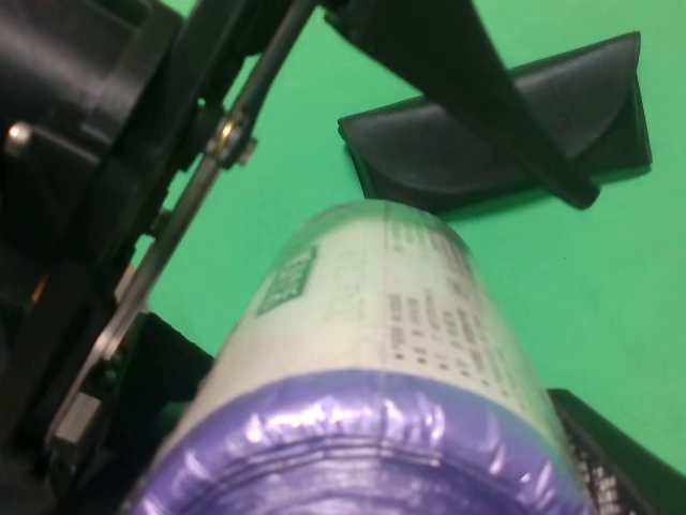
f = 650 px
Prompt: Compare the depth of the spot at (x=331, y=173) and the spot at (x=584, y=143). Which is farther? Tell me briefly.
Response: The spot at (x=331, y=173) sits farther back.

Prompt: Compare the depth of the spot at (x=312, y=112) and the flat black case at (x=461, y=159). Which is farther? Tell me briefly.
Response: The spot at (x=312, y=112) sits farther back.

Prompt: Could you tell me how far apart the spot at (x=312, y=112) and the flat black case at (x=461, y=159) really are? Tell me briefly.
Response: Around 0.115 m.

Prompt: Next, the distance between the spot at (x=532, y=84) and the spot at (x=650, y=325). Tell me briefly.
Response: That's roughly 0.150 m.

